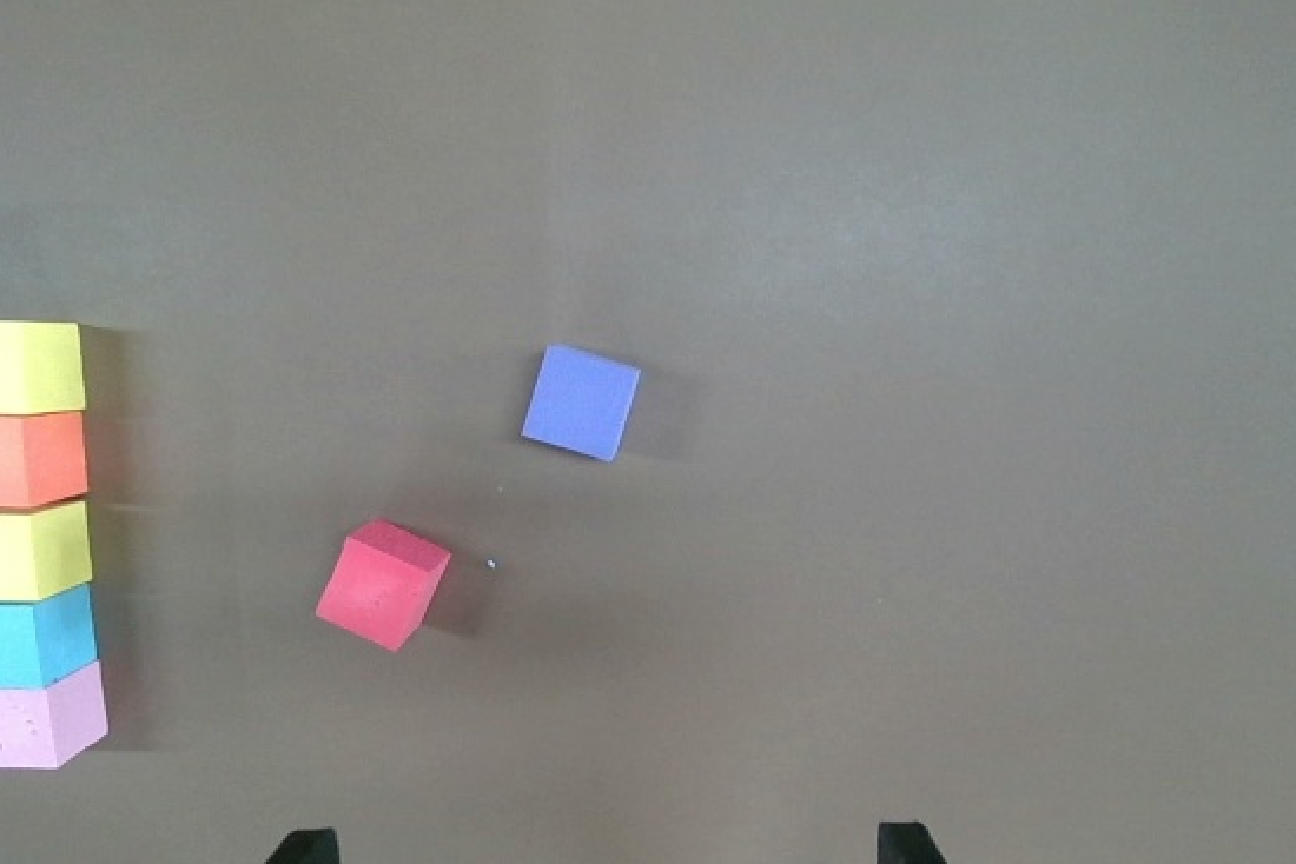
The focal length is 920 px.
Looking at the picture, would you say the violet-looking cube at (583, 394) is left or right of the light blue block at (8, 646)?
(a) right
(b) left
a
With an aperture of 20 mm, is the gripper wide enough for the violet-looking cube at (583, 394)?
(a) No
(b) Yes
a
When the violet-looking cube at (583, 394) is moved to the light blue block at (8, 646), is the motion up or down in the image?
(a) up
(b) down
b
